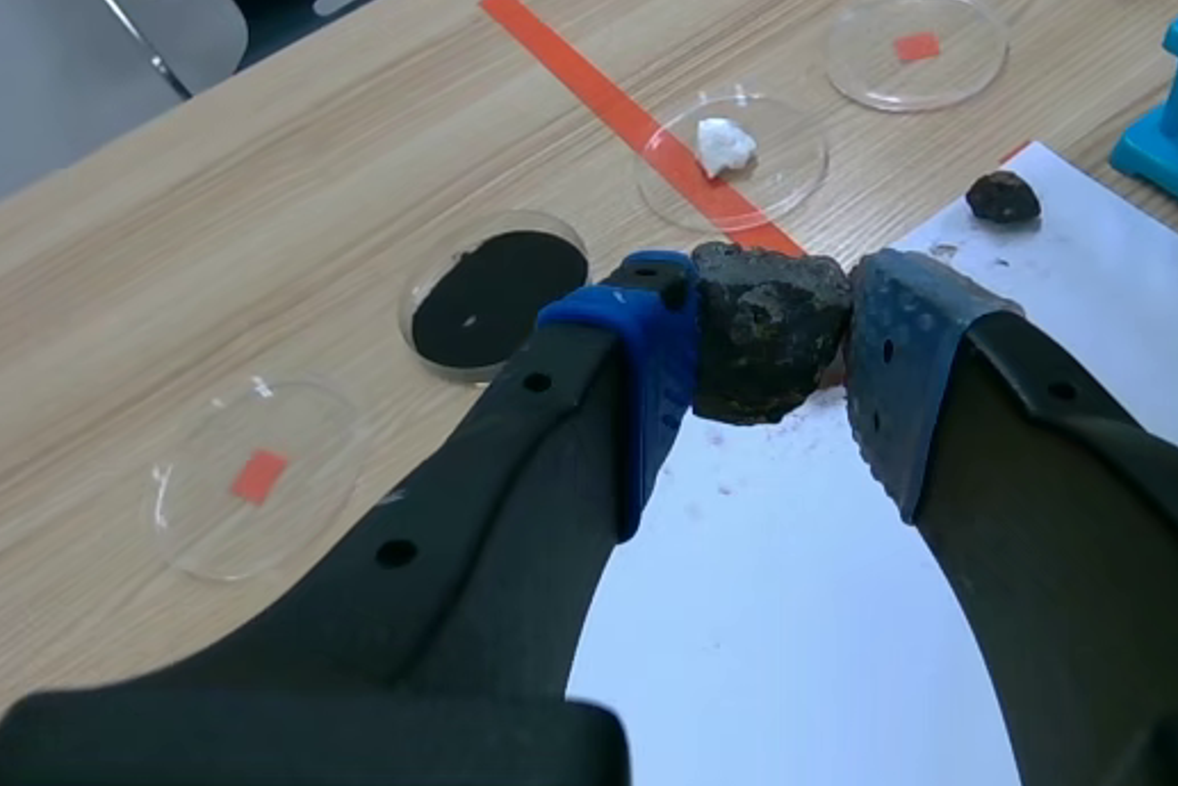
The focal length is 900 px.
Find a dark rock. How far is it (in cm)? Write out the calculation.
Position in the image: (778, 310)
Edges: (772, 254), (772, 422)
Size in the image = 422 - 254 = 168 px
True size ≈ 2.8 cm
Distance = focal length * true size / size in the image = 900 * 2.8 / 168 = 15.0 cm
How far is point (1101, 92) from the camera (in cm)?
41.2
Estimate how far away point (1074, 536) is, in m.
0.09
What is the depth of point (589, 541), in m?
0.11
